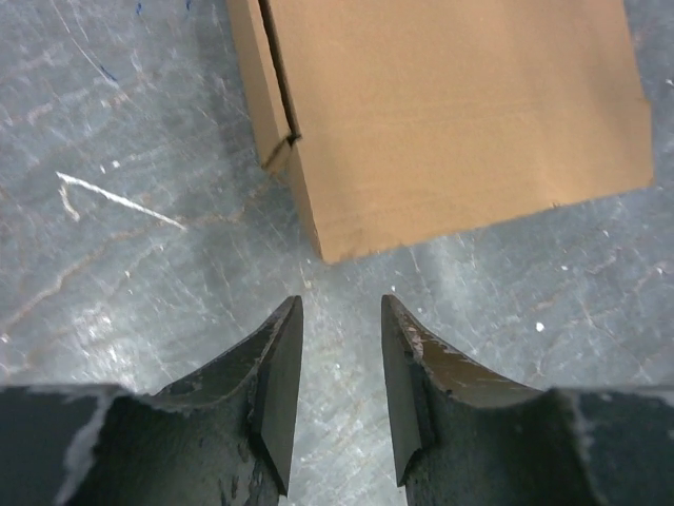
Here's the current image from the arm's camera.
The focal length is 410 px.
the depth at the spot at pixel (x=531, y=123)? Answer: ~0.243 m
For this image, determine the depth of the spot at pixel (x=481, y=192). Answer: ~0.228 m
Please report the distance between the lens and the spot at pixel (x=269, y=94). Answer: ~0.193 m
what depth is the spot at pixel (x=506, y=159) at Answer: ~0.235 m
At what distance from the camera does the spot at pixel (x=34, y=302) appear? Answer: ~0.207 m
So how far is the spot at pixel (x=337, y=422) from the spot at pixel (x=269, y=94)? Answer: ~0.199 m
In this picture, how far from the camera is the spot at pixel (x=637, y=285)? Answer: ~0.372 m
